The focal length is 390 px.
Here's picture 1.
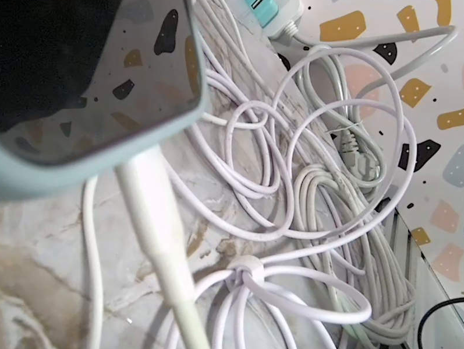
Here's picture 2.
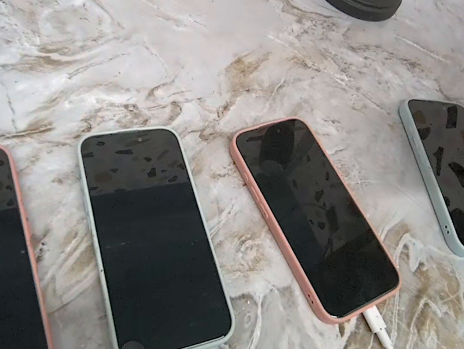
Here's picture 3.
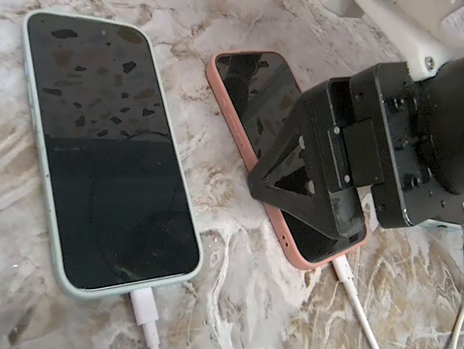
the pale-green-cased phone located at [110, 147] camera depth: 7.8 inches
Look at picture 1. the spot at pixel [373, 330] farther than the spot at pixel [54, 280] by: 4.9 inches
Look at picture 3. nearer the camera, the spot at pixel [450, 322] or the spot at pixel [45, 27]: the spot at pixel [45, 27]
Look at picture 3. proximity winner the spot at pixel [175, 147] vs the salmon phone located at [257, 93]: the spot at pixel [175, 147]
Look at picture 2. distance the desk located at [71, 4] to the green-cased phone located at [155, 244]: 8.8 inches
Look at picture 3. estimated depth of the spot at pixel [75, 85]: 8.0 inches
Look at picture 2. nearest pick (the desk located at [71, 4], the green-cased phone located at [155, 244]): the green-cased phone
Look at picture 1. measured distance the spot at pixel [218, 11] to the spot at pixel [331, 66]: 6.4 inches
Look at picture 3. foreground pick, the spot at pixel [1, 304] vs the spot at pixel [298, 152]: the spot at pixel [1, 304]
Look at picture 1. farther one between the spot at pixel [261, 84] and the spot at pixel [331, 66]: the spot at pixel [331, 66]
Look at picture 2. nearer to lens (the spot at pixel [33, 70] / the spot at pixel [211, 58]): the spot at pixel [33, 70]
